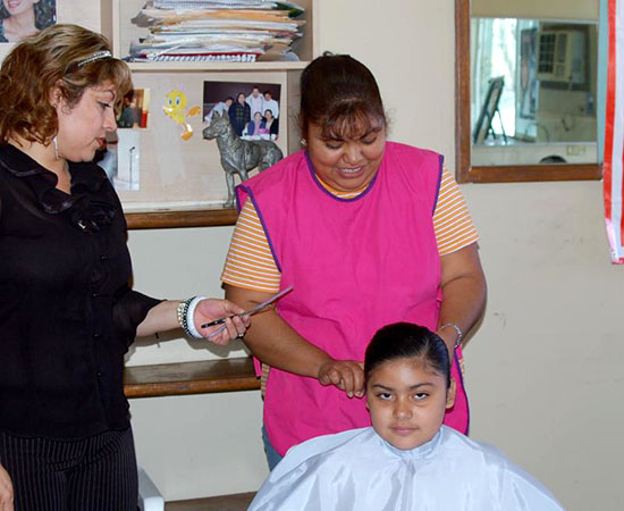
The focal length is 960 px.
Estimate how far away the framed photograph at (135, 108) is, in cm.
272.5
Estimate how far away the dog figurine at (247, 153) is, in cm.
264.1
